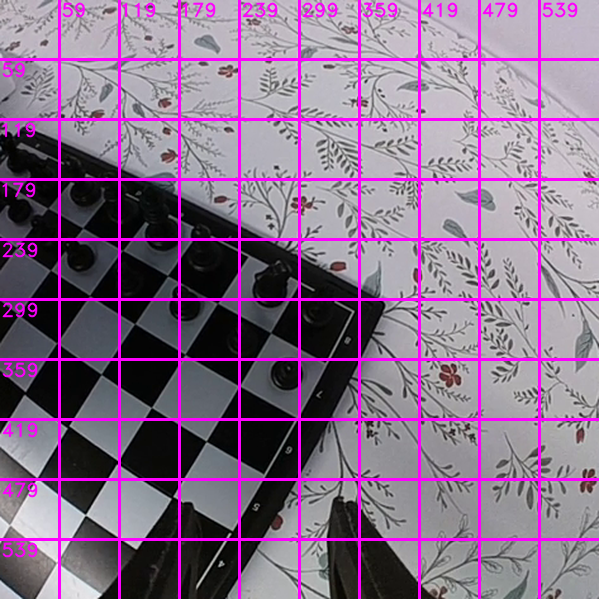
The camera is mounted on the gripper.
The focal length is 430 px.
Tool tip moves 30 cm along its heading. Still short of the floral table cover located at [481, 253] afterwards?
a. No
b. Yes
a. No
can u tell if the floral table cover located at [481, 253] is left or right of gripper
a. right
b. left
a. right
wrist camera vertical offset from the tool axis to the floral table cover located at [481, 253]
0.5 cm up
